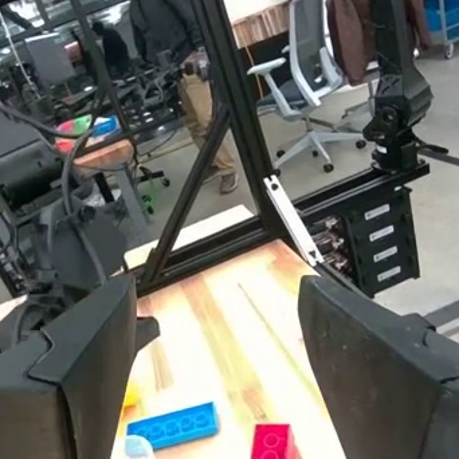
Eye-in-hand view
- the blue brick located at (189,424) lateral offset relative to the gripper (m; use signs: + is right): -0.003
- the blue brick located at (189,424) up/down offset (gripper frame) (m; positive means down): 0.296
- the blue brick located at (189,424) along-axis offset from the gripper tips (m): 0.254
